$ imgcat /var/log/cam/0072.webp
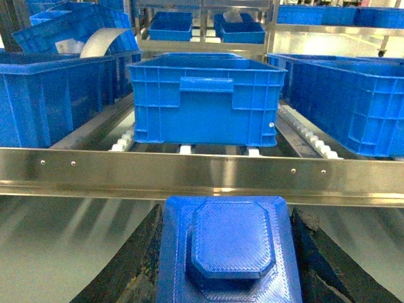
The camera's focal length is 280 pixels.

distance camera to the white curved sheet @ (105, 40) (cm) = 86.7
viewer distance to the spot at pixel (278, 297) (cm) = 6.6
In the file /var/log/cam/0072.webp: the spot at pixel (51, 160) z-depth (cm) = 52.0
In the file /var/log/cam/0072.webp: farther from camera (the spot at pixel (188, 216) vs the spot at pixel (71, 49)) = spot at pixel (71, 49)
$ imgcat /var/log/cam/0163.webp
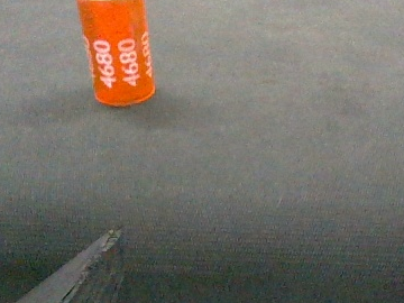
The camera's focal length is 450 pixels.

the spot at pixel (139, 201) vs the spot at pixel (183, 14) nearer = spot at pixel (139, 201)
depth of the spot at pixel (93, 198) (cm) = 26.2
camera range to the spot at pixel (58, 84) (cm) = 37.7
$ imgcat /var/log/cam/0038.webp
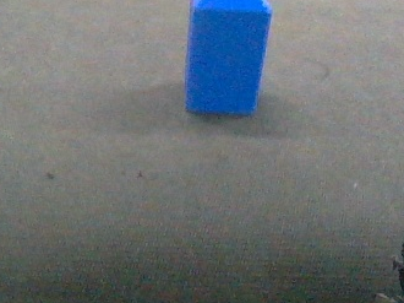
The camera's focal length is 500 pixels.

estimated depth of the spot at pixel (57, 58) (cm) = 38.7
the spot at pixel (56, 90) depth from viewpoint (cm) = 34.0
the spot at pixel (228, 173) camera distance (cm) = 27.4
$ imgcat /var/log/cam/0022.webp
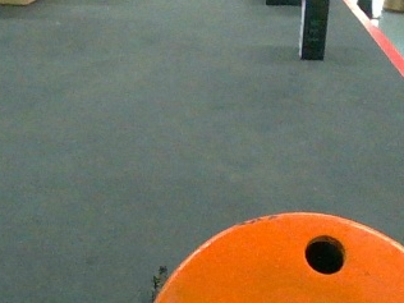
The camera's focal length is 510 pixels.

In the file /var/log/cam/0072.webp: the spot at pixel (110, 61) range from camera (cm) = 87.2
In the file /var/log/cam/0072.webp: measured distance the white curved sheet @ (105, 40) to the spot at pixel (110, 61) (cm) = 6.7
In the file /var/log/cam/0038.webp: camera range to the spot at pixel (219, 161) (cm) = 28.3
